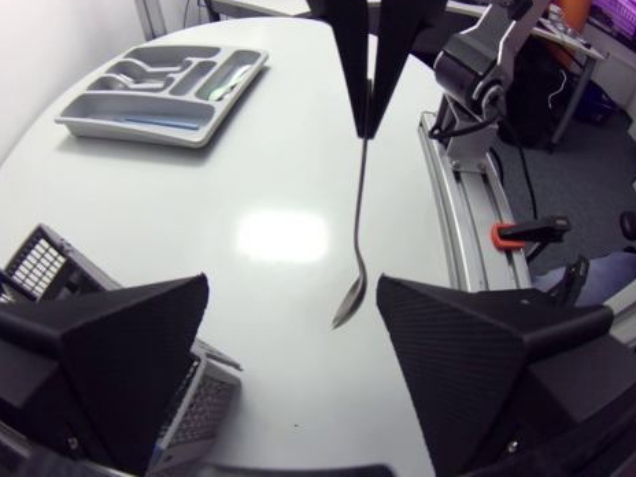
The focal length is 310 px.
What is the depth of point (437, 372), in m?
0.065
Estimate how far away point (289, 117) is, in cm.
47.1
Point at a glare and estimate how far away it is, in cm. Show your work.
Location: (277, 236)
Opposite edges: (236, 234), (326, 239)
Size in pixels = sqrt((326 - 236)^2 + (239 - 234)^2) = 90 px
Real size ≈ 10.1 cm
Depth = focal length * real size / size in pixels = 310 * 10.1 / 90 = 34.8 cm
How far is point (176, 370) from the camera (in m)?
0.077
